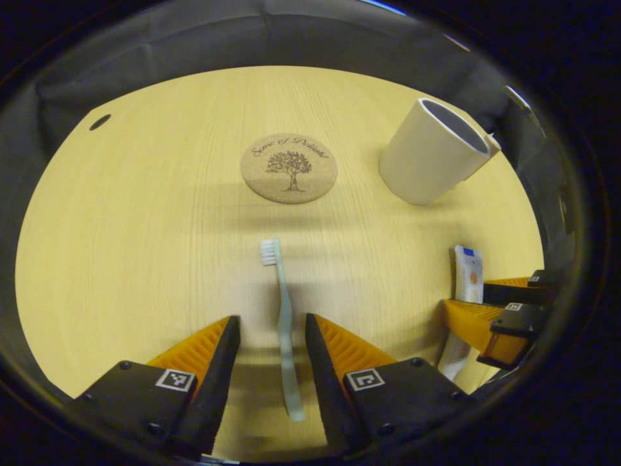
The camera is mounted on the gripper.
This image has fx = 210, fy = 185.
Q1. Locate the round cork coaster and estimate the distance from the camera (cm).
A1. (289, 168), 17.9 cm

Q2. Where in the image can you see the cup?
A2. (427, 161)

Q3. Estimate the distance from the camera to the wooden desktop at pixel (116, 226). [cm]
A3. 13.5 cm from the camera.

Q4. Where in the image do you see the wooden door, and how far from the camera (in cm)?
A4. I'd need a view that shows the wooden door, and this one doesn't.

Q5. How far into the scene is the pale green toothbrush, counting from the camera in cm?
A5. I'd say 13.5 cm.

